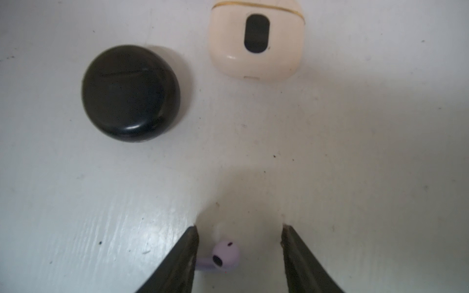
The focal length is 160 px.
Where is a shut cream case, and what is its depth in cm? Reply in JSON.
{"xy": [256, 40], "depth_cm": 8.3}
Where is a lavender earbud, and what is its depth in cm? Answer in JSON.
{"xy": [226, 256], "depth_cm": 9.8}
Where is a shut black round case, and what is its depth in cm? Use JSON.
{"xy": [131, 92], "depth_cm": 8.4}
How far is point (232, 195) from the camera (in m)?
0.100
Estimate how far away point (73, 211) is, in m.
0.096
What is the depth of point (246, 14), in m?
0.084
